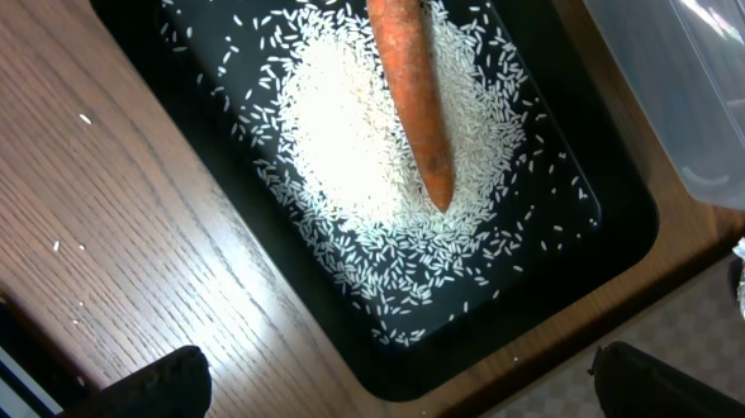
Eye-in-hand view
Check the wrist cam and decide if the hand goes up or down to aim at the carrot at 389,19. In the camera picture, the jaws need to travel toward the carrot by going up.
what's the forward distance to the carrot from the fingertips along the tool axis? Projected onto the approach axis, the distance from the fingertips to the carrot comes to 6.2in.
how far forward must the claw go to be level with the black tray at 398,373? The along-axis distance from the fingertips to the black tray at 398,373 works out to 4.5in.
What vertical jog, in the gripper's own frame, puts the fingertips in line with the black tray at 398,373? In gripper coordinates, the vertical correction needed to align with the black tray at 398,373 is 4.8in down.
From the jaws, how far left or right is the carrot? The side offset from the fingertips to the carrot works out to 0.2in left.
